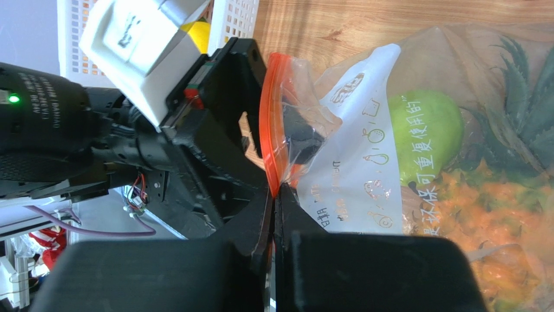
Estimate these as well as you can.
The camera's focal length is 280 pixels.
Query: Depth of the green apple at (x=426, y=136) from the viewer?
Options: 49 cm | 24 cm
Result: 24 cm
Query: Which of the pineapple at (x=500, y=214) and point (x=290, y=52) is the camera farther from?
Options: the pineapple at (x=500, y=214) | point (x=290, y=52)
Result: point (x=290, y=52)
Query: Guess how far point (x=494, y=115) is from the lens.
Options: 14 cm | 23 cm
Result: 23 cm
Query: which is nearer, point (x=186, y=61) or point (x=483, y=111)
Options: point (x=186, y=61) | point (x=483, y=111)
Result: point (x=186, y=61)
